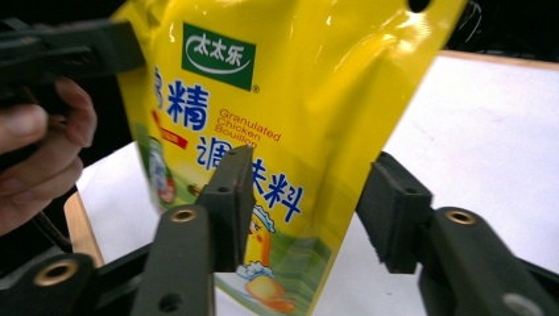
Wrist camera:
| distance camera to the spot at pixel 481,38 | 64.1in. |
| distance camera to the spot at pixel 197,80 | 5.3in. |
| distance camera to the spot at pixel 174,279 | 2.0in. |
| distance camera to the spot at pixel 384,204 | 3.1in. |
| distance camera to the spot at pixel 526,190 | 8.9in. |
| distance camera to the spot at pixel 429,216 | 2.9in. |
